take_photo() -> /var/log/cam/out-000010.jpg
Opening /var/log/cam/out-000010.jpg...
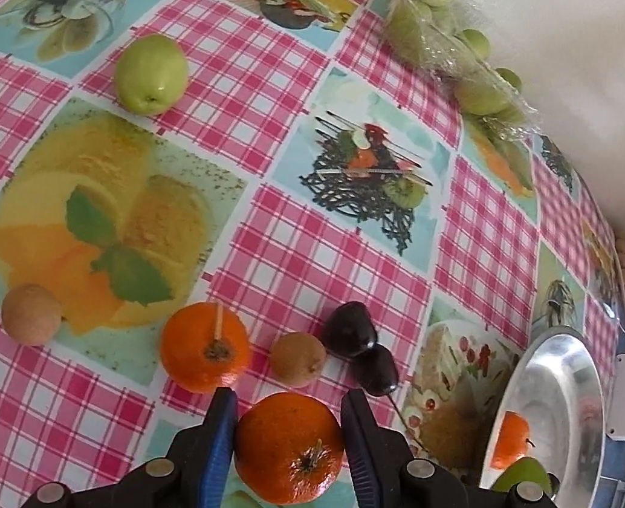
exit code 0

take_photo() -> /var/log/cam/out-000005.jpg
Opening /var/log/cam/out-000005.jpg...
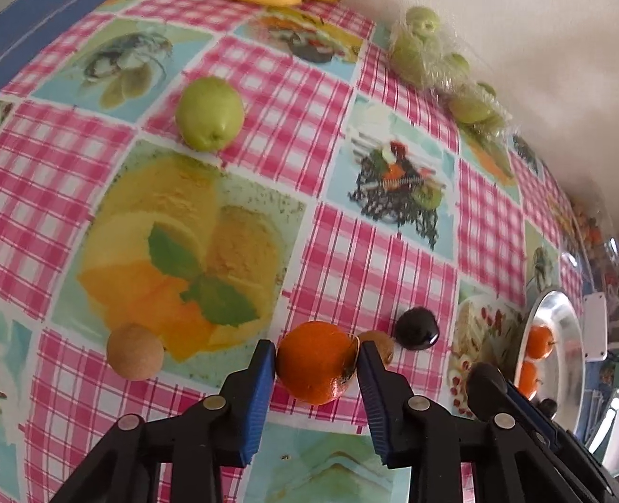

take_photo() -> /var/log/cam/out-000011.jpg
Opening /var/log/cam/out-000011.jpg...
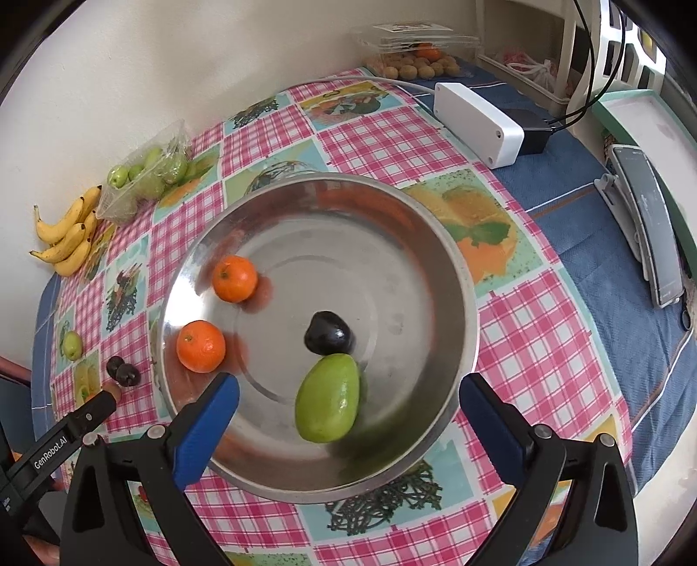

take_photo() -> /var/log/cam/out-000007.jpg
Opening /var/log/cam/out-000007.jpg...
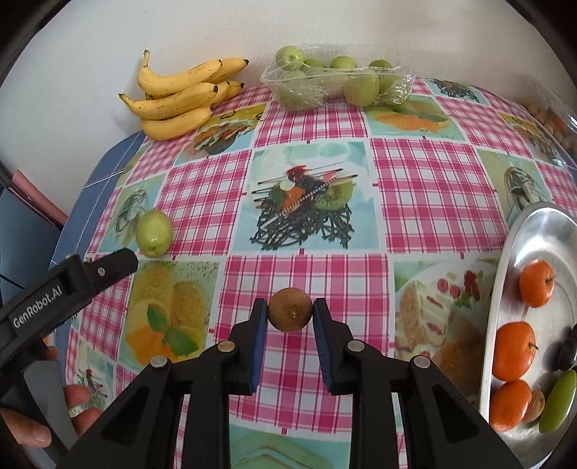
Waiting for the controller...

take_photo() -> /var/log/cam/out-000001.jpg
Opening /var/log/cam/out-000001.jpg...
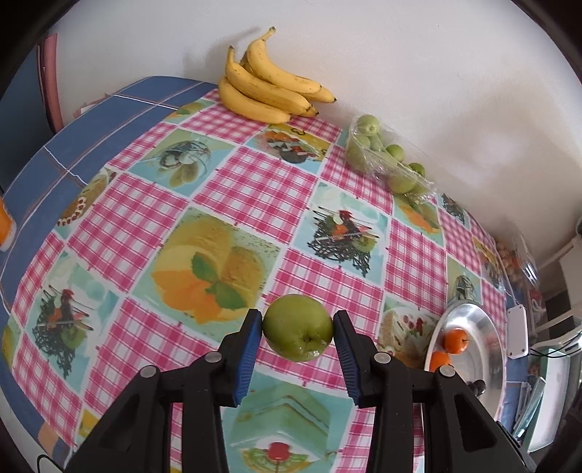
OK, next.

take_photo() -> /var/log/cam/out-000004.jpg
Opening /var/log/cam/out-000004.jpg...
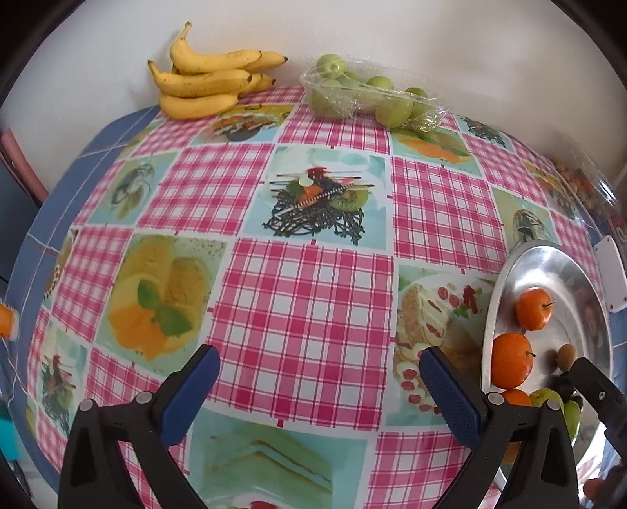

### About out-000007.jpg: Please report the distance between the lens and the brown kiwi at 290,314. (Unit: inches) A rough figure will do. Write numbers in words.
four inches

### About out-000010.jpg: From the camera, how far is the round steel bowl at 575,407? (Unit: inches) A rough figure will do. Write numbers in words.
eleven inches

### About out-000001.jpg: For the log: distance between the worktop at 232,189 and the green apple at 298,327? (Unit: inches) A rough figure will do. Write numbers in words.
eight inches

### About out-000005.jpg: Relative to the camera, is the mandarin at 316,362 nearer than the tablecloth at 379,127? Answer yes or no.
yes

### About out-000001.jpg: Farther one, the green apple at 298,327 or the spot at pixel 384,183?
the spot at pixel 384,183

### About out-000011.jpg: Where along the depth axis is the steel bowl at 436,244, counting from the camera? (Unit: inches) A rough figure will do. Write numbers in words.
six inches

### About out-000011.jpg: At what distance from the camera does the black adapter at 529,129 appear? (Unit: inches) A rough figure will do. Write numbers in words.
seven inches

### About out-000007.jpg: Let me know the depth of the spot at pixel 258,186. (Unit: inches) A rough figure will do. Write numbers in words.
eight inches

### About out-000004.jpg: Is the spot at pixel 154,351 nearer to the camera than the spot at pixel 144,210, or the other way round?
the spot at pixel 154,351

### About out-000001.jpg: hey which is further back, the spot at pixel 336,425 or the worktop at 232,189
the worktop at 232,189

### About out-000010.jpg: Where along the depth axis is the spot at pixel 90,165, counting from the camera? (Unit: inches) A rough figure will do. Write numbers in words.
six inches

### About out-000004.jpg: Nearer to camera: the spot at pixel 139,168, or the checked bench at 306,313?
the checked bench at 306,313

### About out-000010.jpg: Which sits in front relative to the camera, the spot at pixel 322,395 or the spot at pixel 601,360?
the spot at pixel 322,395

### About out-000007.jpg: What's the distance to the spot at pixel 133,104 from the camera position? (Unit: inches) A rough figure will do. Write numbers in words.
ten inches

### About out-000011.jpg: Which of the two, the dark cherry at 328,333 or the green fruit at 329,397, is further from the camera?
the dark cherry

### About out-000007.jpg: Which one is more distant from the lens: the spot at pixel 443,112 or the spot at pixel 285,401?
the spot at pixel 443,112

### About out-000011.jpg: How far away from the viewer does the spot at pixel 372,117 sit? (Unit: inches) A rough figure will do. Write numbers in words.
ten inches

